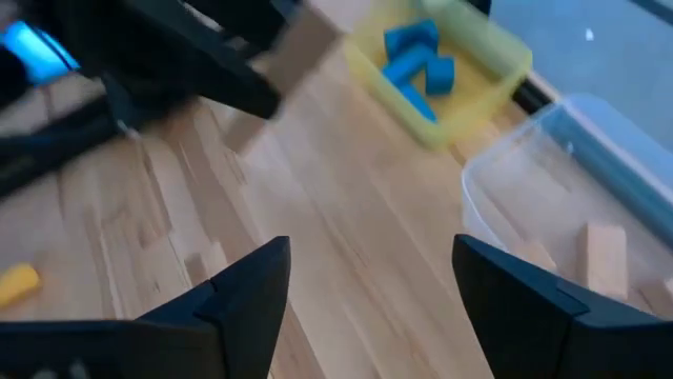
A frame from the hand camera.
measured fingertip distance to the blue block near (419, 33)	37.3 cm
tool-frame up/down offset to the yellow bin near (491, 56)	6.2 cm up
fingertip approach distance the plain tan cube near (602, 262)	15.3 cm
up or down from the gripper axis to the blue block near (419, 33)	up
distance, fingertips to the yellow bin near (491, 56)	34.8 cm
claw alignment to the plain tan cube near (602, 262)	21.1 cm to the right; 10.4 cm down
